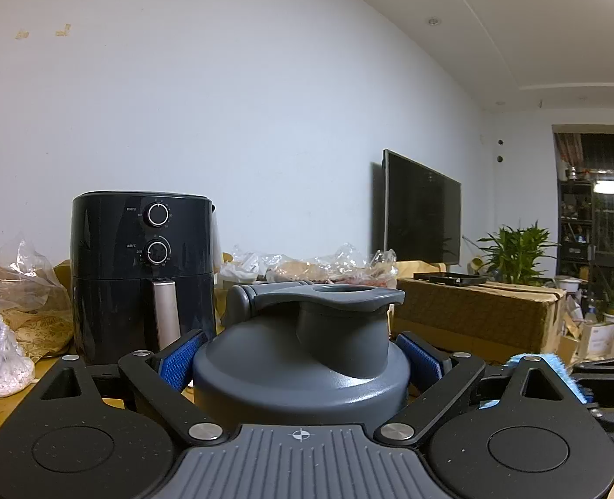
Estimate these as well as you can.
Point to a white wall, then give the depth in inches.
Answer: (x=238, y=98), 40.9 inches
